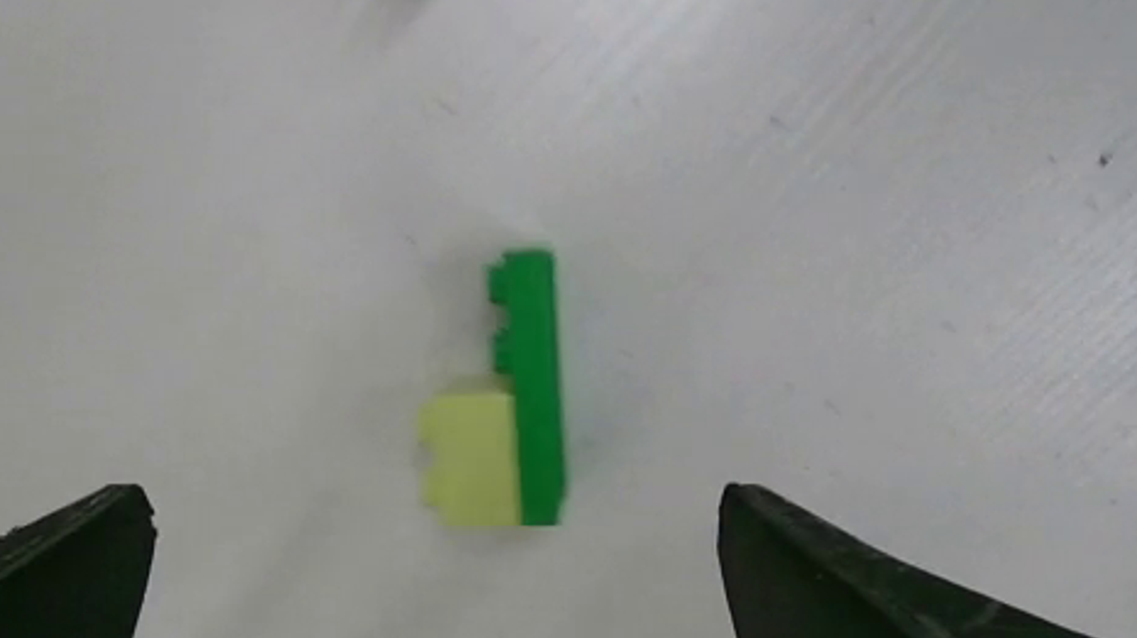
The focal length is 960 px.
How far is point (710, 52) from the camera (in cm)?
22.7
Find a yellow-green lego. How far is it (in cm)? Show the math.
Location: (465, 424)
Endpoints: (464, 383), (474, 527)
Span in the image = sqrt((474 - 464)**2 + (527 - 383)**2) = 144 px
Physical span ~ 3.4 cm
Distance = focal length * physical span / span in the image = 960 * 3.4 / 144 = 22.7 cm
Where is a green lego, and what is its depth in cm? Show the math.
Location: (524, 350)
Endpoints: (519, 250), (536, 523)
Span in the image = sqrt((536 - 519)**2 + (523 - 250)**2) = 274 px
Physical span ~ 6.3 cm
Distance = focal length * physical span / span in the image = 960 * 6.3 / 274 = 22.1 cm
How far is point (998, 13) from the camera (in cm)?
21.5
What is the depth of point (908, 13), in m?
0.218
